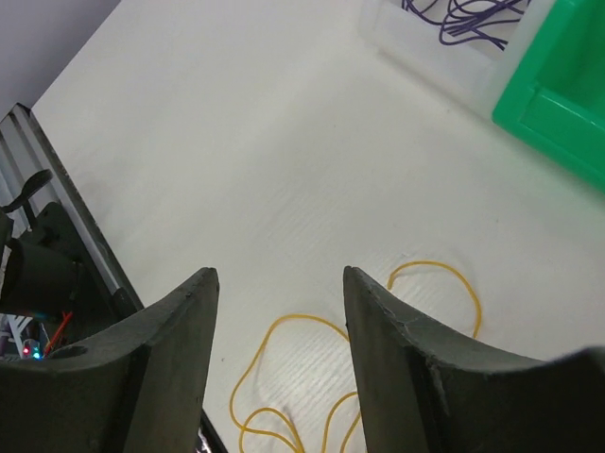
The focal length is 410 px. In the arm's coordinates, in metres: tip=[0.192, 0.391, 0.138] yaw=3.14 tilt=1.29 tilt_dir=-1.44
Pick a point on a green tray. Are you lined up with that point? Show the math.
Green tray: pixel (566, 108)
Spot straight below the gripper: (367, 322)
Offset right in the image ≈ 0.121 m
Offset up in the image ≈ 0.090 m
Image right, in the arm's axes = (cos(yaw), sin(yaw)) = (cos(3.14), sin(3.14)) = (-1.000, 0.002)
Image up, in the arm's axes = (-sin(yaw), cos(yaw)) = (-0.002, -1.000)
Move = offset right × image right + offset up × image up = 0.121 × (-1.000, 0.002) + 0.090 × (-0.002, -1.000) = (-0.121, -0.090) m
Target = tip + move = (0.192, 0.391) + (-0.121, -0.090) = (0.071, 0.301) m
Length of the move = √((-0.121)² + (-0.090)²) = 0.151 m
Lined up (within 0.02 m)? 0.151 ≥ 0.02, so no
